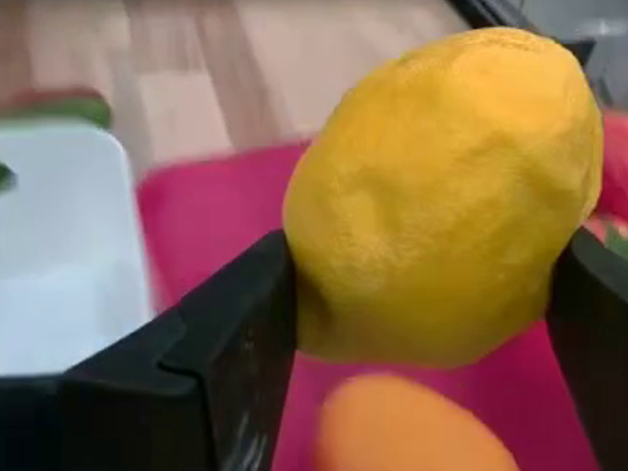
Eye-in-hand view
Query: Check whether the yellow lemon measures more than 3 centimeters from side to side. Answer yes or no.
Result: yes
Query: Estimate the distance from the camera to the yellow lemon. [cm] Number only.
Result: 9
